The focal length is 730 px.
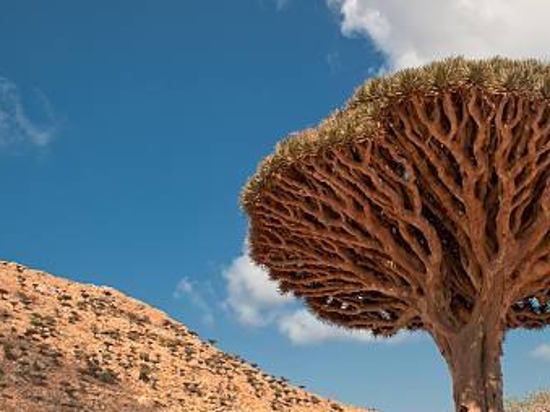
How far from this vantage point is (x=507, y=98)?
35.5 feet

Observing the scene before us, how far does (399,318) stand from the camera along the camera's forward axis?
47.9 ft

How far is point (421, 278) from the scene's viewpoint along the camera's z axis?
12974mm

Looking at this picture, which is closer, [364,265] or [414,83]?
[414,83]

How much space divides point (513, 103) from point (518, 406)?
629cm

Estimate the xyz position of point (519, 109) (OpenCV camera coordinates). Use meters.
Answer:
(3.71, -1.46, 10.90)

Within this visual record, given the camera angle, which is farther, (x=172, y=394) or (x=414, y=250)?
(x=172, y=394)

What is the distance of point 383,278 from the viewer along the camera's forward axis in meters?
13.8

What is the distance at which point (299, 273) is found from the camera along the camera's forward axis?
1506 cm

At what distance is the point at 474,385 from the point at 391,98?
509 cm

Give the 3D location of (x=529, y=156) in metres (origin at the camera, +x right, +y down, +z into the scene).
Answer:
(3.99, -0.78, 11.25)

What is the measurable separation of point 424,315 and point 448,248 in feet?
4.66

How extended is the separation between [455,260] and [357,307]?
2621mm

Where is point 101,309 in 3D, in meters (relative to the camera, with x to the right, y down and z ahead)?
(-11.65, 6.96, 50.60)

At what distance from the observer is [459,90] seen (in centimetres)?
1089

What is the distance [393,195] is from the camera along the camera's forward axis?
12.1m

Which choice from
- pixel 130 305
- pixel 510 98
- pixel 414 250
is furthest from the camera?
pixel 130 305

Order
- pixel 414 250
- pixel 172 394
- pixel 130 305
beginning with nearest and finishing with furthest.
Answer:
pixel 414 250
pixel 172 394
pixel 130 305

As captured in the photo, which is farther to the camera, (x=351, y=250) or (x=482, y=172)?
(x=351, y=250)

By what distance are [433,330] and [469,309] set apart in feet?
3.14

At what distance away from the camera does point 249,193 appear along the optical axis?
522 inches

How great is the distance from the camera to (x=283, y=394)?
148ft

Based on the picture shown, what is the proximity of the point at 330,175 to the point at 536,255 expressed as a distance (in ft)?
12.7
